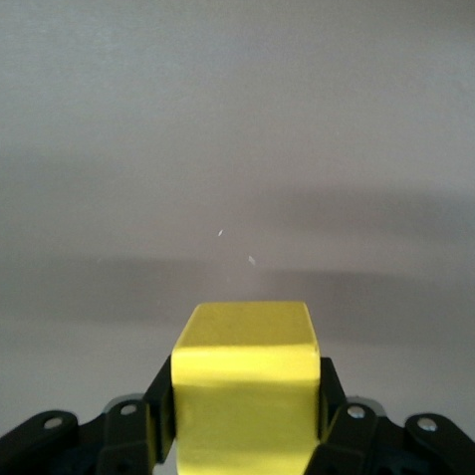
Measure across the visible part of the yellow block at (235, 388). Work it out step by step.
Real size ≈ 4.9 cm
Opposite edges: (173, 388), (318, 388)
Apparent size = 318 - 173 = 145 px
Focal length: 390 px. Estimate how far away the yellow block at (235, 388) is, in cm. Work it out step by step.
Distance = focal length · real size / apparent size = 390 · 4.9 / 145 = 13.2 cm
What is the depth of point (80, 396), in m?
0.308
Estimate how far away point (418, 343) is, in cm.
30.3
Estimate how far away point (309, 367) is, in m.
0.130
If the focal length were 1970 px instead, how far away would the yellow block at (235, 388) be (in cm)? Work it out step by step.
Distance = focal length · real size / apparent size = 1970 · 4.9 / 145 = 66.6 cm
